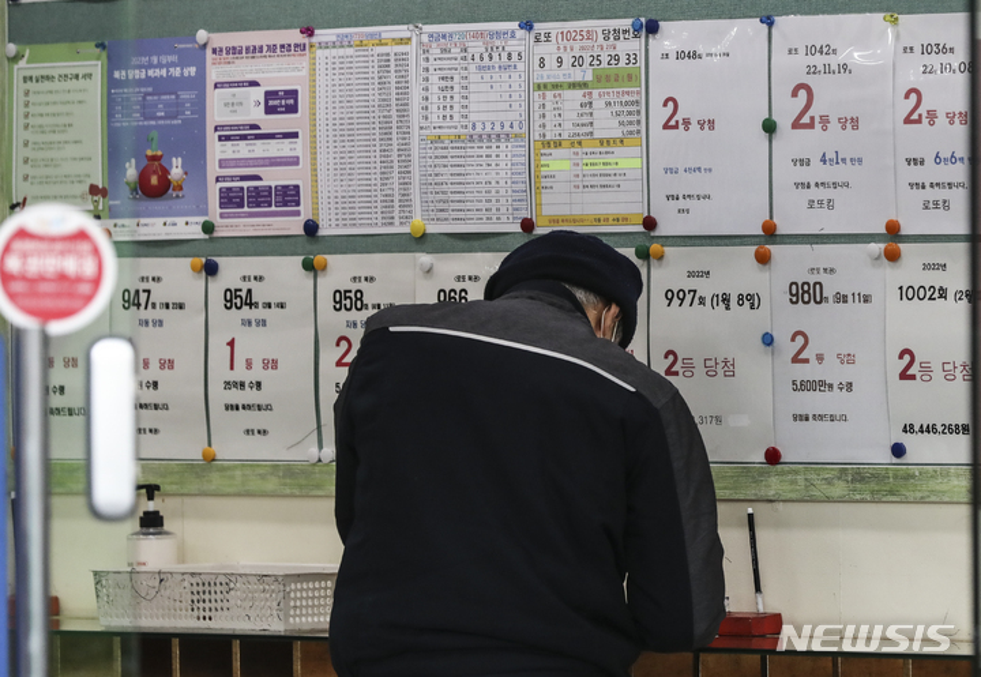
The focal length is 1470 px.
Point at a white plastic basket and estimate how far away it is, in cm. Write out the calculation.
Position in the image: (218, 597)
Edges: (96, 597), (333, 597)
Size in pixels = 333 − 96 = 237 px
Real size ≈ 31.4 cm
Depth = focal length × real size / size in pixels = 1470 × 31.4 / 237 = 194.8 cm
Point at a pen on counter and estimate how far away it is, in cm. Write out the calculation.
Position in the image: (755, 560)
Edges: (750, 508), (760, 612)
Size in pixels = √((760 − 750)² + (612 − 508)²) = 104 px
Real size ≈ 14.1 cm
Depth = focal length × real size / size in pixels = 1470 × 14.1 / 104 = 199.3 cm
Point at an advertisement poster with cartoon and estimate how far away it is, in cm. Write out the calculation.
Position in the image: (157, 139)
Edges: (157, 38), (157, 239)
Size in pixels = 239 − 38 = 201 px
Real size ≈ 29.1 cm
Depth = focal length × real size / size in pixels = 1470 × 29.1 / 201 = 212.8 cm
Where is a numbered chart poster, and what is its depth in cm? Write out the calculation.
Position in the image: (933, 123)
Edges: (933, 14), (933, 232)
Size in pixels = 232 − 14 = 218 px
Real size ≈ 29.8 cm
Depth = focal length × real size / size in pixels = 1470 × 29.8 / 218 = 200.9 cm
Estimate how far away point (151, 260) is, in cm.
214.9
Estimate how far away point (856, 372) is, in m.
2.010
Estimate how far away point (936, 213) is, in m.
2.007
